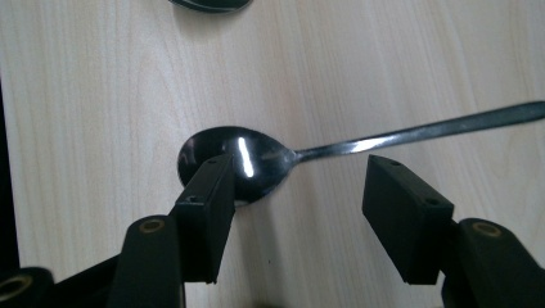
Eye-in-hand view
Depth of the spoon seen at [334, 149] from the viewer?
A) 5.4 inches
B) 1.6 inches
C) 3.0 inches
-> A
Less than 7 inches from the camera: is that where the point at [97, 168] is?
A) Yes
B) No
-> A
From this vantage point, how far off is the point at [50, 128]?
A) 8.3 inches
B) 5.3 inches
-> B
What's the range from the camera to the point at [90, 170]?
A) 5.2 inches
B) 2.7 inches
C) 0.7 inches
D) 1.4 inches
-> A
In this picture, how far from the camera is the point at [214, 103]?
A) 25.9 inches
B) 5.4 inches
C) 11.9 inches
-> B
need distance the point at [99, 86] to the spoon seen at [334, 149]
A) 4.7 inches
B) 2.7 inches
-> A
